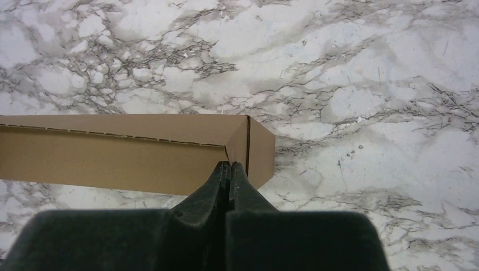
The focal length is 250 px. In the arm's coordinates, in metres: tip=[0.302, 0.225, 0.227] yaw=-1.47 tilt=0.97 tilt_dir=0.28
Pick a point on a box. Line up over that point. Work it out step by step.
Box: at (138, 152)
Going straight down, the gripper lands at: (273, 161)
Error right in the image: about -0.090 m
Error up in the image: about 0.011 m
Image right, in the arm's axes = (cos(yaw), sin(yaw)) = (cos(-1.47), sin(-1.47)) = (0.101, -0.995)
Image up, in the arm's axes = (-sin(yaw), cos(yaw)) = (0.995, 0.101)
Move = error right * image right + error up * image up = -0.090 * (0.101, -0.995) + 0.011 * (0.995, 0.101) = (0.002, 0.091) m
Target = tip + move = (0.302, 0.225) + (0.002, 0.091) = (0.304, 0.316) m
Distance to move = sqrt(0.002^2 + 0.091^2) = 0.091 m
Lined up before moving (within 0.02 m)? 0.091 >= 0.02, so no
